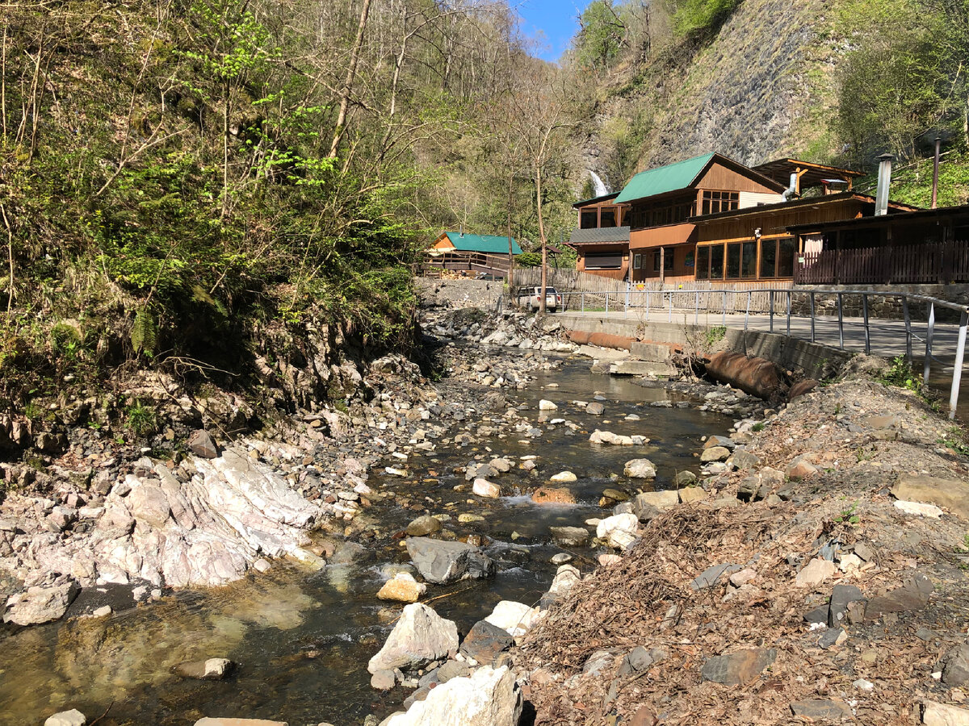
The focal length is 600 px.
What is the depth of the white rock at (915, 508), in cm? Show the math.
Endpoints: (894, 504), (942, 512)
True span ≈ 36.6 cm
Span in pixels = √((942 - 894)² + (512 - 504)²) = 49 px
Distance from the camera = focal length · true span / span in pixels = 600 · 36.6 / 49 = 448.2 cm
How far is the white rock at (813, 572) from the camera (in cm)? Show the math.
Endpoints: (798, 573), (835, 570)
True span ≈ 25.1 cm
Span in pixels = √((835 - 798)² + (573 - 570)²) = 37 px
Distance from the camera = focal length · true span / span in pixels = 600 · 25.1 / 37 = 407.0 cm
